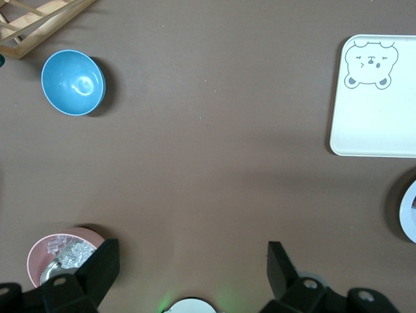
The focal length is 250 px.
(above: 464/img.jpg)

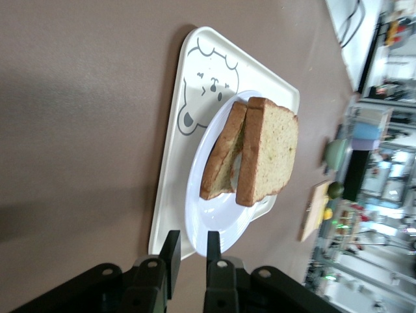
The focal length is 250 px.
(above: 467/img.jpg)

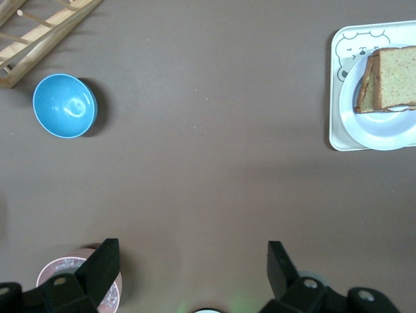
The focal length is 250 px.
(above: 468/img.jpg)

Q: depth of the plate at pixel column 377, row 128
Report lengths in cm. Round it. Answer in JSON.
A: {"answer_cm": 58}
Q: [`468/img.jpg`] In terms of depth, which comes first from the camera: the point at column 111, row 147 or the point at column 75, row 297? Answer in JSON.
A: {"answer": "point at column 75, row 297"}
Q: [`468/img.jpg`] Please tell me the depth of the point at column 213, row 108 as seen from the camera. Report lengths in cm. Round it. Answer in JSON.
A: {"answer_cm": 58}
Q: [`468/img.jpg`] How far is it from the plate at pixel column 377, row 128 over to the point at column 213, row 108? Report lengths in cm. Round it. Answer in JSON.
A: {"answer_cm": 38}
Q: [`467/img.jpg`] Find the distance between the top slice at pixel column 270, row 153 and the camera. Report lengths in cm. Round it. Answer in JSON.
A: {"answer_cm": 29}
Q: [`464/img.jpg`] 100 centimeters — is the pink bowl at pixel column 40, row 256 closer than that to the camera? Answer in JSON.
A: {"answer": true}
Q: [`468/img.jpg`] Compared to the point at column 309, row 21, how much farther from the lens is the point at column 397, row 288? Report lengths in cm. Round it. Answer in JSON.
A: {"answer_cm": 13}
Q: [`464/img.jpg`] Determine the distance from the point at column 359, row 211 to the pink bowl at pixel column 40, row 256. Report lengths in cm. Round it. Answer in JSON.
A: {"answer_cm": 81}
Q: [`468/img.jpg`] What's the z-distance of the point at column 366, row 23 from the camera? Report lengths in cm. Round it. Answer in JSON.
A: {"answer_cm": 53}
